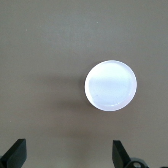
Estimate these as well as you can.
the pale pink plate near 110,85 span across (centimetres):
18.5
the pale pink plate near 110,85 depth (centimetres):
53.5
